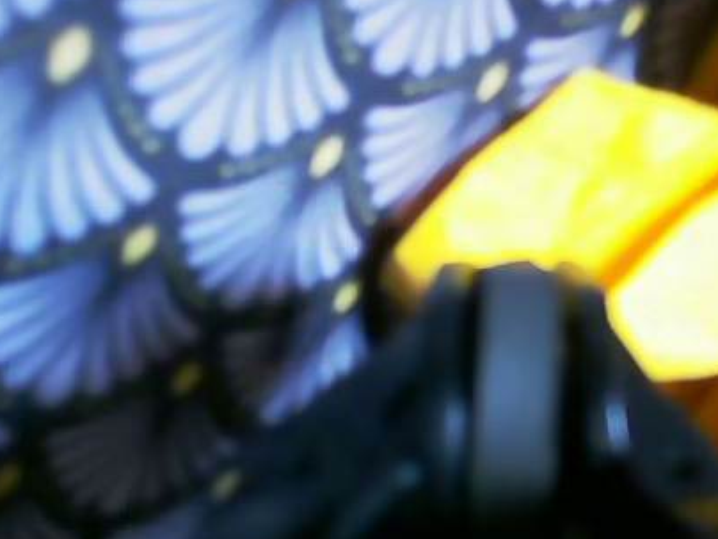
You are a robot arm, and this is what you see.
| camera-to-spot at pixel column 167, row 305 distance | 13.9 centimetres |
| the spot at pixel column 534, row 308 depth value | 10.0 centimetres |
| the spot at pixel column 443, row 207 depth value | 14.7 centimetres |
| far object the spot at pixel column 525, row 59 vs the spot at pixel column 29, row 193 | The spot at pixel column 525, row 59 |
| Distance (the spot at pixel column 525, row 59, the spot at pixel column 534, row 308) | 6.0 centimetres |
| the spot at pixel column 262, row 144 depth estimate | 13.2 centimetres |
| the spot at pixel column 443, row 207 ↔ the spot at pixel column 262, row 144 distance | 3.0 centimetres |
